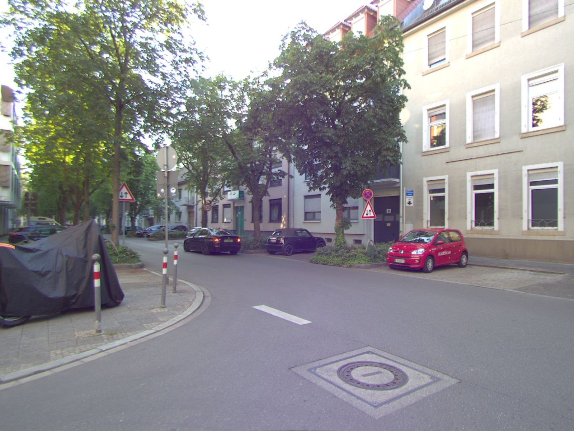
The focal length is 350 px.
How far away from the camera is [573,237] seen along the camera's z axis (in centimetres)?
1311

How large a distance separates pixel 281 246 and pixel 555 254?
39.8 feet

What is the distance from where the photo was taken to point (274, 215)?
103 feet

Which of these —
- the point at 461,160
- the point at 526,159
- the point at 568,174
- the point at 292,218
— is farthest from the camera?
the point at 292,218

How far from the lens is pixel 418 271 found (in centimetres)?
1167

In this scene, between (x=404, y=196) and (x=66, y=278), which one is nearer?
(x=66, y=278)

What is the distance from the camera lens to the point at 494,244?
15.5 m

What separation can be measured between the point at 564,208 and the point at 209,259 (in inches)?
565

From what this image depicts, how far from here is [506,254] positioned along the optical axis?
1508 centimetres

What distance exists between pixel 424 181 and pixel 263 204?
16279mm

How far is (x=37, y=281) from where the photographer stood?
5461 mm

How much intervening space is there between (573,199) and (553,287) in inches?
253

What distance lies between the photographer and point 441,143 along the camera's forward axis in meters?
18.0

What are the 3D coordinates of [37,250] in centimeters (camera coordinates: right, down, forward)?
(-386, 52, 556)

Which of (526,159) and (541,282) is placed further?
(526,159)

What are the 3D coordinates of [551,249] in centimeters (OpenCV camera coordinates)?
(1047, 131, 1366)

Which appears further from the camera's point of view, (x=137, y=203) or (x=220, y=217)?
(x=137, y=203)

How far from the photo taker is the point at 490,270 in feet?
38.4

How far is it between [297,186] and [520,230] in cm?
1610

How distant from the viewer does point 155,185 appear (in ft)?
29.9

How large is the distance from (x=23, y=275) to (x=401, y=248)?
1064cm

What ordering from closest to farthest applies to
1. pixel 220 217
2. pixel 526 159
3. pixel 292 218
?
1. pixel 526 159
2. pixel 292 218
3. pixel 220 217

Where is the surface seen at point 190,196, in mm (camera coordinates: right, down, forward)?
(-13062, -2492, 48222)
